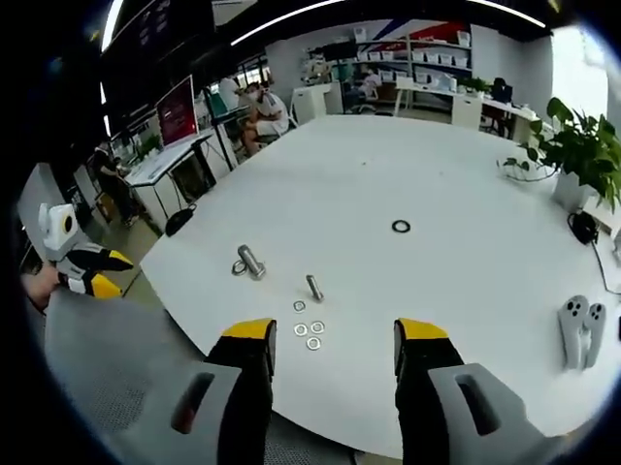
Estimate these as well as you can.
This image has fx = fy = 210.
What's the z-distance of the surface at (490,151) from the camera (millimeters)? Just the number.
577
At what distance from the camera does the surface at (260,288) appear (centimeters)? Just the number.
32.8
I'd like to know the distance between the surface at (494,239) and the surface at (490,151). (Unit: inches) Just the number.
21.4
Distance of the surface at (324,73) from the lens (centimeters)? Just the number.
371.0
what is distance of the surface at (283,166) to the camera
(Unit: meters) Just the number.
0.652
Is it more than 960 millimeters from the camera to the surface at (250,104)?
Yep.
